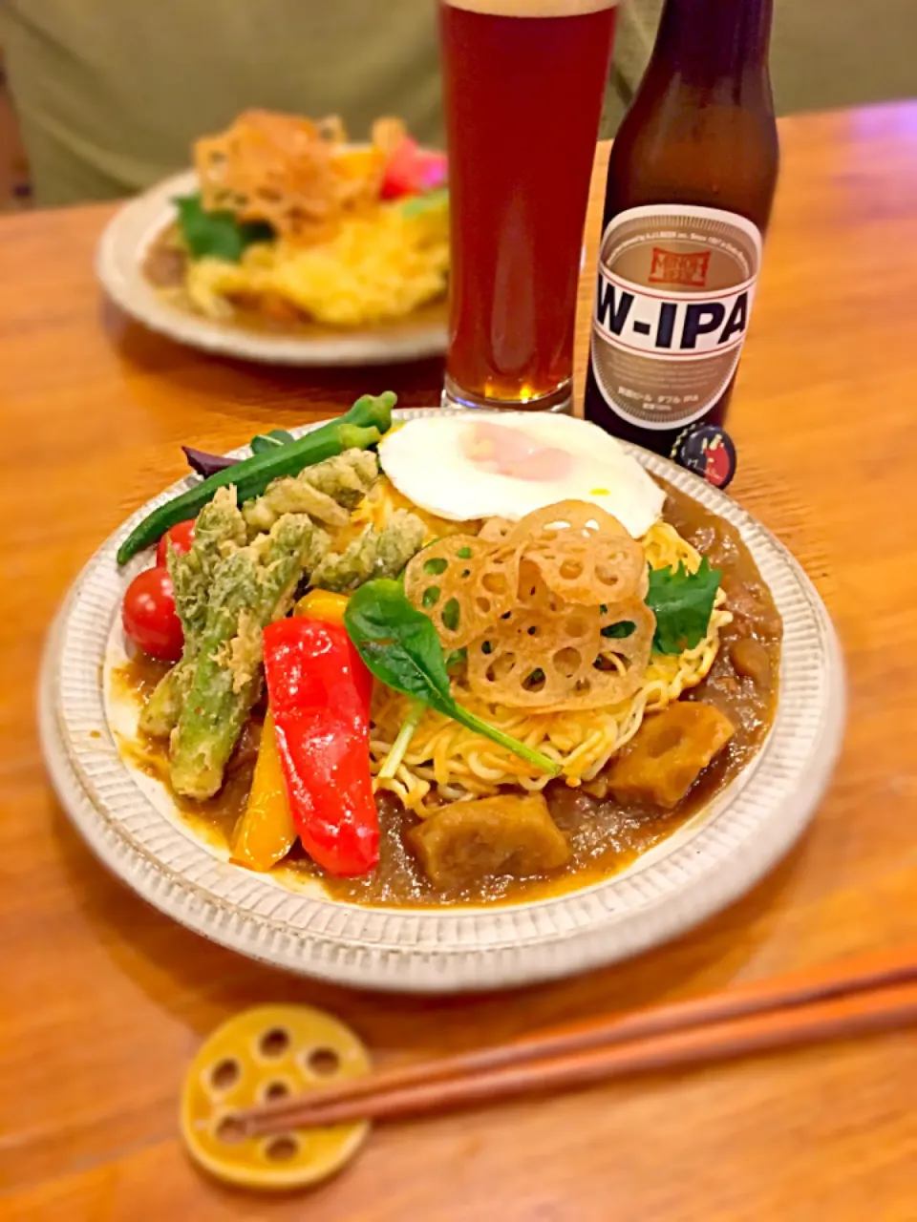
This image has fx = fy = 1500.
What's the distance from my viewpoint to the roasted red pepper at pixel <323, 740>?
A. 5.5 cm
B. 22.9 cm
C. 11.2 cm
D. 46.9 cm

D. 46.9 cm

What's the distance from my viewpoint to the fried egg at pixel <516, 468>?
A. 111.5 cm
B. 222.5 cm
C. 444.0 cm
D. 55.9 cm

D. 55.9 cm

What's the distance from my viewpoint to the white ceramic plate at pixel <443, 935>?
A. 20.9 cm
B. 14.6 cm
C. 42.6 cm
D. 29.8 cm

C. 42.6 cm

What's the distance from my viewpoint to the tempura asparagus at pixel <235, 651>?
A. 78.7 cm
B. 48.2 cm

B. 48.2 cm

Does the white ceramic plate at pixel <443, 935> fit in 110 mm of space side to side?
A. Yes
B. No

B. No

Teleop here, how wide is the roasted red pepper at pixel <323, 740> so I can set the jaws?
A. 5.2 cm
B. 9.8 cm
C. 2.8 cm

C. 2.8 cm

